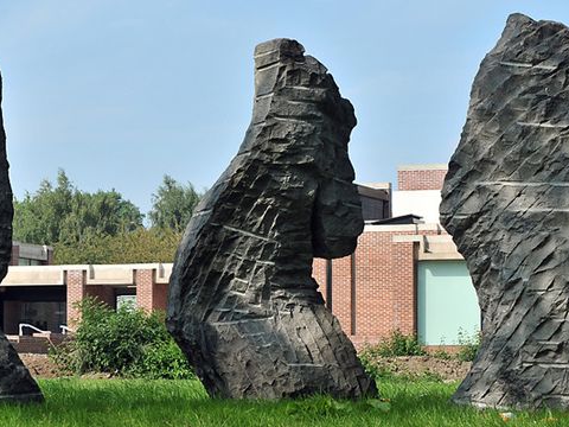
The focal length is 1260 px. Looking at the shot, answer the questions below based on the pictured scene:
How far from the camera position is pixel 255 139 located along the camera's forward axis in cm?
1147

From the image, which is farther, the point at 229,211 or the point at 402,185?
the point at 402,185

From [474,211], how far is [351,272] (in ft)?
77.9

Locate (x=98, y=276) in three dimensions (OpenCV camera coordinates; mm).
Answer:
(-6018, 2058, 40717)

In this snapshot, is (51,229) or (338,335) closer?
(338,335)

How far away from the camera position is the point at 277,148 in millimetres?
11464

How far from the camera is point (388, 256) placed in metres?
33.9

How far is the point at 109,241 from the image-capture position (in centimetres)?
6109

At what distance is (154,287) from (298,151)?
93.9ft

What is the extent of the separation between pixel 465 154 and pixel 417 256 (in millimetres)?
22713

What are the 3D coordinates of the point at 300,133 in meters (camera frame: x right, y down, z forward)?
(0.15, -0.73, 11.52)

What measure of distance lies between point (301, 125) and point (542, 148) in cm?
220

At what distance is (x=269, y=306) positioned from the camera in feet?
37.5

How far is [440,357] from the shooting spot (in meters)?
24.6

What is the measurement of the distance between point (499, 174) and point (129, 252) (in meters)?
47.8

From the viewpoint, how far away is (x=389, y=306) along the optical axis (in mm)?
33846

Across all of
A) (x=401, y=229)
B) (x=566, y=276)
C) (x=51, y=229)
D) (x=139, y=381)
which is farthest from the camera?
(x=51, y=229)

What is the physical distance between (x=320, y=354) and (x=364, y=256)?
2339cm

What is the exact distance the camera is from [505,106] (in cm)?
1086

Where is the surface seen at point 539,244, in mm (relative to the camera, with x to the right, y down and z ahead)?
(2141, 263, 10629)

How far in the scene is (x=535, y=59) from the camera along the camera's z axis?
35.7 feet

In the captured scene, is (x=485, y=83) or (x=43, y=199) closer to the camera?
(x=485, y=83)

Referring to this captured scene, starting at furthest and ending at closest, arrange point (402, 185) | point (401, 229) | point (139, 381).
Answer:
point (402, 185) > point (401, 229) > point (139, 381)
